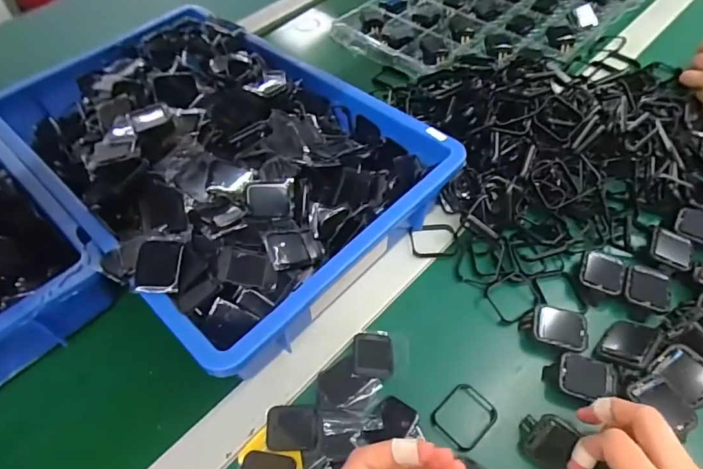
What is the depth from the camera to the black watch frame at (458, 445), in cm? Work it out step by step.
Opposite edges: (483, 396), (446, 437)
Real span parallel to the image plane ≈ 4.3 cm
Span in pixels = √((483 - 446)² + (437 - 396)²) = 55 px
Focal length ≈ 430 px
Distance = focal length × real span / span in pixels = 430 × 4.3 / 55 = 33.6 cm
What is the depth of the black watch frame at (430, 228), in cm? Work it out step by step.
Opposite edges: (409, 237), (457, 237)
Real span parallel to the image plane ≈ 4.7 cm
Span in pixels = 457 - 409 = 48 px
Distance = focal length × real span / span in pixels = 430 × 4.7 / 48 = 42.1 cm
